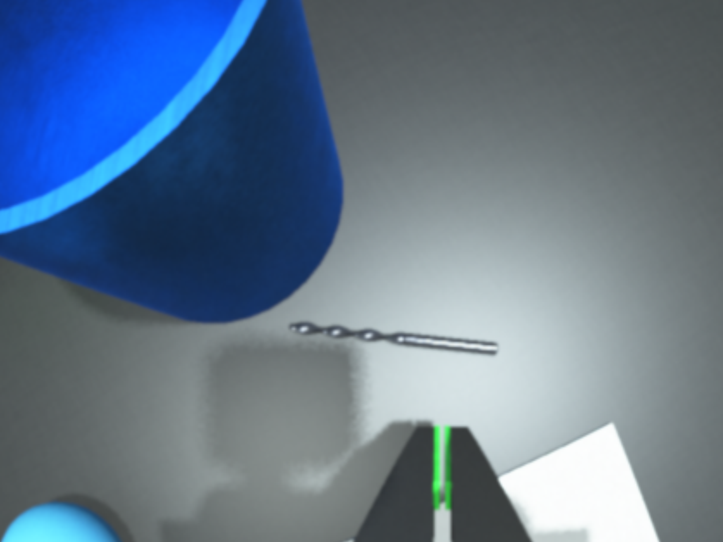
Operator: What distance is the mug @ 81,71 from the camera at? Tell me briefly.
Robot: About 138 mm from the camera.
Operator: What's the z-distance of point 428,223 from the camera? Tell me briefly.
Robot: Around 173 mm.
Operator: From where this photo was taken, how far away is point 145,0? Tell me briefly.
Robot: It's about 131 mm away.
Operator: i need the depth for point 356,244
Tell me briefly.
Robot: About 173 mm from the camera.
